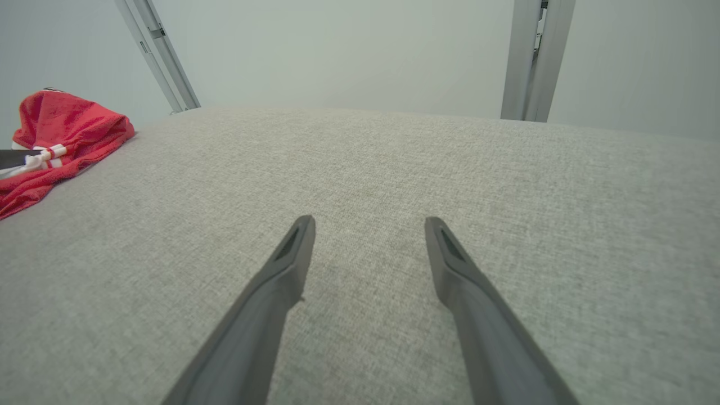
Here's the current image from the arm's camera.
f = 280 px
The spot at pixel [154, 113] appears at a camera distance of 897 mm.
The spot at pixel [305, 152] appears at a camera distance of 194 mm.
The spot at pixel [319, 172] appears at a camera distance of 171 mm.
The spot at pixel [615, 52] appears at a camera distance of 363 mm.
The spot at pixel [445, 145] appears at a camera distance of 173 mm.
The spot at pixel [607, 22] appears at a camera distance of 350 mm.
